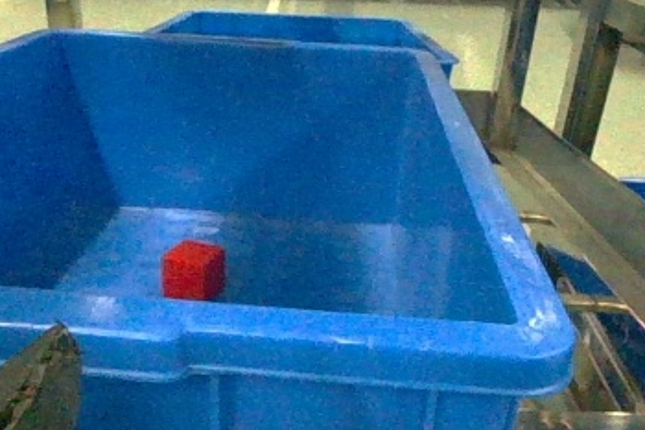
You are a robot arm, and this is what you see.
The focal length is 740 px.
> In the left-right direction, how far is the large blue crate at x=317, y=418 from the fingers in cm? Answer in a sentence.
It's 1.0 cm left.
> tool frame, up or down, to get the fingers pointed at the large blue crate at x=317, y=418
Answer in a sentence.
You'd move down.
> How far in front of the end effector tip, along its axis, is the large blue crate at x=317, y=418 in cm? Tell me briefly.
8.5 cm ahead.
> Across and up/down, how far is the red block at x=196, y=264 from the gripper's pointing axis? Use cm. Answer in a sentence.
Move 10.3 cm left and 24.5 cm down.
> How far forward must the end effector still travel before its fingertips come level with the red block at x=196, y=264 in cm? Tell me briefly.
Roughly 36.2 cm.
